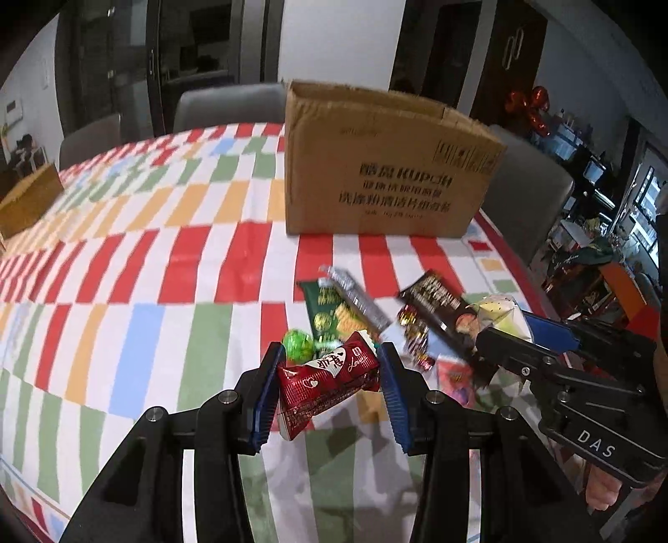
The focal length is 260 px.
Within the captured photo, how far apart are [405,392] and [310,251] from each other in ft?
0.67

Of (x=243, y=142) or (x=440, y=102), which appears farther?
(x=440, y=102)

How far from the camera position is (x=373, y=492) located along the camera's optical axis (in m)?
0.13

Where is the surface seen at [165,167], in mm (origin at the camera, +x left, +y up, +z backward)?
(318, 224, -382)

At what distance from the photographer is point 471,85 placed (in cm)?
161.2

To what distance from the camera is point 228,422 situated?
6.8cm

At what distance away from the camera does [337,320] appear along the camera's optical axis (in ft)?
0.68

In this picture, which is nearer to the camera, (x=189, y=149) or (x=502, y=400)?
(x=502, y=400)

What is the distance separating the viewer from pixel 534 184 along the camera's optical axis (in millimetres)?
509

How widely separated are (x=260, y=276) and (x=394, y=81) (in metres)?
3.89

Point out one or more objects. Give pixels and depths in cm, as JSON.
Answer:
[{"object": "colourful checkered cloth", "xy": [145, 271], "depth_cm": 22.7}, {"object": "open cardboard box", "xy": [388, 175], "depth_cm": 22.8}, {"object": "green cracker pack", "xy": [327, 313], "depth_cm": 20.9}, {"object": "red heart-print snack pack", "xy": [326, 382], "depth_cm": 9.9}]

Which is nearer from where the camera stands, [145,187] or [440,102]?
[145,187]

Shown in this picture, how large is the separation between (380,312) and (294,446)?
0.393ft

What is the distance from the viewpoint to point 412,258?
280 mm

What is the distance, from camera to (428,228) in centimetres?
29.4

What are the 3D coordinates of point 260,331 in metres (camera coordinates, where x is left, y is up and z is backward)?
(0.058, -0.039, -0.204)

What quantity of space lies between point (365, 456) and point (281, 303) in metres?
0.14

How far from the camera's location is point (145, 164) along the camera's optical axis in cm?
39.7
